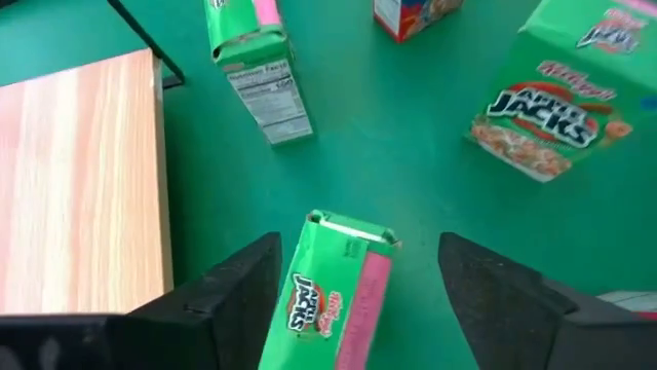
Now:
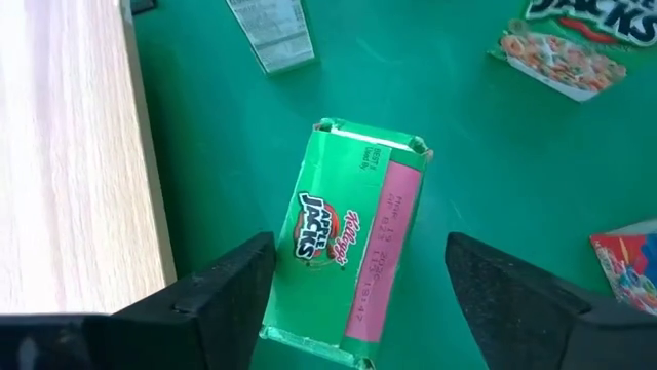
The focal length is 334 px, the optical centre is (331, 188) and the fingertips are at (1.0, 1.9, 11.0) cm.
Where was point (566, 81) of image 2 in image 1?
[526, 165]
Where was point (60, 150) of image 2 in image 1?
[89, 205]
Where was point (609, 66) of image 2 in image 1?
[557, 158]
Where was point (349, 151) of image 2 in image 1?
[334, 242]
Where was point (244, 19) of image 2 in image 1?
[253, 108]
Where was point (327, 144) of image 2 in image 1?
[317, 234]
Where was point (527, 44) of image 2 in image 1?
[491, 134]
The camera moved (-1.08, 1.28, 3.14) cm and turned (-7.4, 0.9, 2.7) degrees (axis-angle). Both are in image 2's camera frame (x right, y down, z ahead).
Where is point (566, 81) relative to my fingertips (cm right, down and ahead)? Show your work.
Same point in image 1: (526, 165)
Lens distortion: small
Without the rotation = (526, 165) rotated by (7.4, -0.9, -2.7) degrees = (520, 112)
Shift in x = 520 - 566 = -46 px
Pixels from centre = 520 - 331 = 189 px
Depth = (focal length * move right - pixels from centre * move ahead) / shift = (334 * (-1.08) - 189 * 3.14) / (-46) = (-360.72 - 593.46) / (-46) = -954.18 / (-46) = 20.7 cm
Right of the camera ≈ 14.8 cm
Down from the camera ≈ -6.7 cm
Offset = (right, down, depth) - fingertips = (14.8, -6.7, 20.7) - (1.0, 1.9, 11.0) = (13.8, -8.6, 9.7) cm
Between the fingers? no
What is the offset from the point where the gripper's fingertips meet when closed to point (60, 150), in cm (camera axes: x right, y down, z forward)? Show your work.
Same point in image 1: (89, 205)
Lens distortion: small
Without the rotation = (89, 205) rotated by (7.4, -0.9, -2.7) degrees = (81, 173)
Shift in y = 173 - 150 = 23 px
Pixels from centre = 173 - 188 = -15 px
Depth = (focal length * move down - pixels from centre * move ahead) / shift = (334 * 1.28 - (-15) * 3.14) / 23 = (427.52 - (-47.1)) / 23 = 474.62 / 23 = 20.6 cm
Right of the camera ≈ -17.0 cm
Down from the camera ≈ -2.4 cm
Offset = (right, down, depth) - fingertips = (-17.0, -2.4, 20.6) - (1.0, 1.9, 11.0) = (-18.0, -4.3, 9.6) cm
Between the fingers? no
